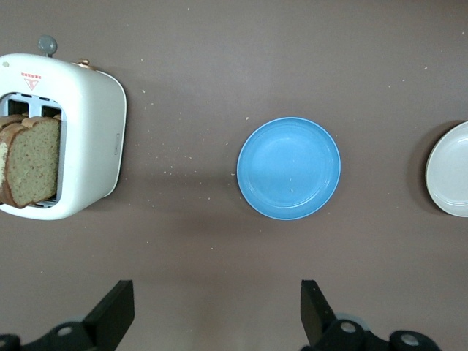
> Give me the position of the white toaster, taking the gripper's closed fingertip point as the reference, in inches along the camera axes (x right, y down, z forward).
(-9.5, -7.1, 7.7)
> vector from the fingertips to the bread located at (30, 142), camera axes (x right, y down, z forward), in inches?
(-9.3, -4.1, 6.7)
